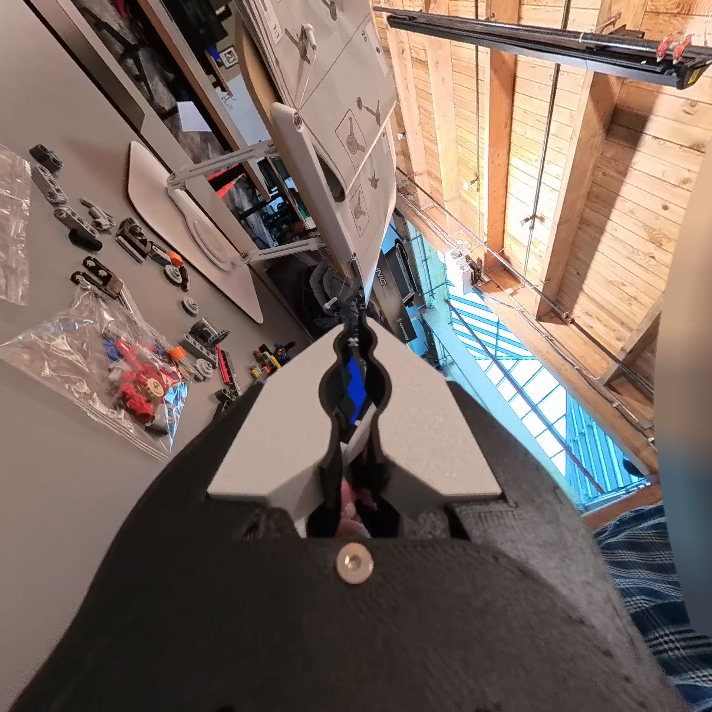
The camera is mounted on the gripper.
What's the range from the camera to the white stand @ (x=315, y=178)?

34.1 centimeters.

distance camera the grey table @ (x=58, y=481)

12.5 centimeters.

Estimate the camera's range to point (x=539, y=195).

359.9 centimeters.

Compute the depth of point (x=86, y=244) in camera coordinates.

20.1 centimeters.

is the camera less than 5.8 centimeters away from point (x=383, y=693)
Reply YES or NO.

YES.

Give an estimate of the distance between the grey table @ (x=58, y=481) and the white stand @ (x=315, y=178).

34.4 centimeters.

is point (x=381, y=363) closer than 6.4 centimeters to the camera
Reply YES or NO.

NO.

